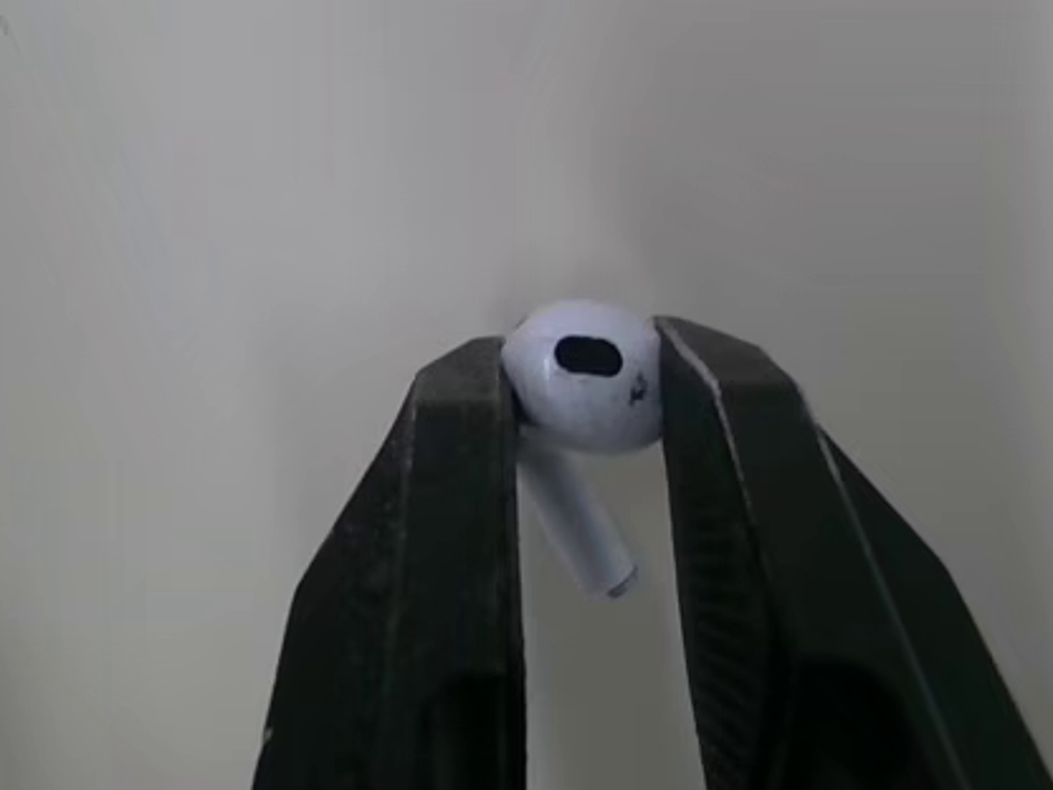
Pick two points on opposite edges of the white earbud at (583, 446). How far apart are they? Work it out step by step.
Real size: about 2.9 cm
Endpoints: (579, 301), (588, 590)
Size in the image = sqrt((588 - 579)^2 + (590 - 301)^2) = 289 px
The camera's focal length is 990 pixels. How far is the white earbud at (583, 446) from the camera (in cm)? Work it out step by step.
Distance = focal length * real size / size in the image = 990 * 2.9 / 289 = 9.9 cm
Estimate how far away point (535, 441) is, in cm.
9.8
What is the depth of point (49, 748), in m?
0.13
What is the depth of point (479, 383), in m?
0.08
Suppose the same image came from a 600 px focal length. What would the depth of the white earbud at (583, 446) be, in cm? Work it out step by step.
Distance = focal length * real size / size in the image = 600 * 2.9 / 289 = 6.0 cm
